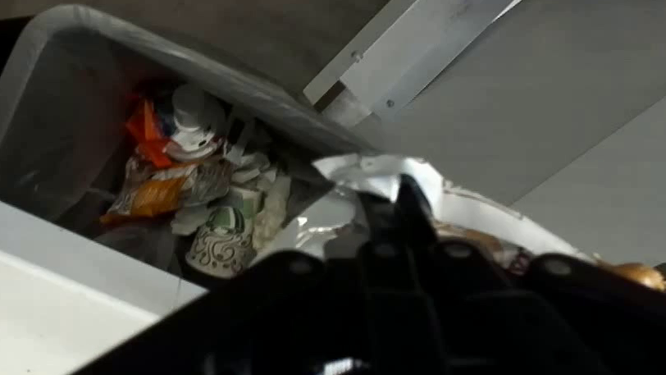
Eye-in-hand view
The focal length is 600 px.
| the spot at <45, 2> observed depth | 966 mm. |
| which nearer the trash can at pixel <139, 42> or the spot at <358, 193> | The spot at <358, 193>. |
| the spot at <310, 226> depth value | 185 mm. |
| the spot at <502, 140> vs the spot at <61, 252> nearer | The spot at <61, 252>. |
